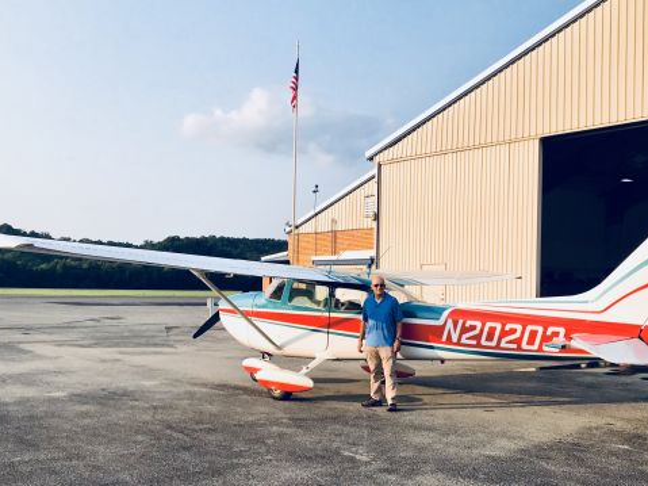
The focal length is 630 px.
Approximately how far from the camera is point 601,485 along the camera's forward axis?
538 cm

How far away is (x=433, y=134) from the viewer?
18652mm

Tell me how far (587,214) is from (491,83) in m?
11.7

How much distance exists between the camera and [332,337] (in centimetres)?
978

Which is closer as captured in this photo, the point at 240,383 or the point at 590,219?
the point at 240,383

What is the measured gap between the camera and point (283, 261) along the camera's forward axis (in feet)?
127

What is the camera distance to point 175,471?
18.9 ft

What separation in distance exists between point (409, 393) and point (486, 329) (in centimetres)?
185

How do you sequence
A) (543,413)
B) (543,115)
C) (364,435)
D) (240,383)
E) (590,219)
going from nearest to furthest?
(364,435) < (543,413) < (240,383) < (543,115) < (590,219)

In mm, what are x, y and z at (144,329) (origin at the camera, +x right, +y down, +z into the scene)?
(-5853, 2824, 21009)

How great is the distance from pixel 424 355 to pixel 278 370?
2.15 m

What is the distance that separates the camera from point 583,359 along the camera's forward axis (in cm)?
854

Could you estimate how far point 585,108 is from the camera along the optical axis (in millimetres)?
14795

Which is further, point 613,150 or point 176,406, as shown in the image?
point 613,150

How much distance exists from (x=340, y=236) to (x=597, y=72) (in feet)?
46.5

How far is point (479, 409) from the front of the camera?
875 centimetres

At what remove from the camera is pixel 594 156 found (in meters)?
20.4

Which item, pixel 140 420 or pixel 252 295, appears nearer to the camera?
pixel 140 420

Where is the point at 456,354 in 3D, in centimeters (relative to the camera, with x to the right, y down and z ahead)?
(192, 161, 908)

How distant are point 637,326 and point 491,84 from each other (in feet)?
33.2

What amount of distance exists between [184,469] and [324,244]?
876 inches

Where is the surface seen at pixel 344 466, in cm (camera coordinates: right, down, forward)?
(19, 209, 594)

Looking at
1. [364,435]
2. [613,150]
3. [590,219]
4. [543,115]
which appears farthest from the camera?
[590,219]
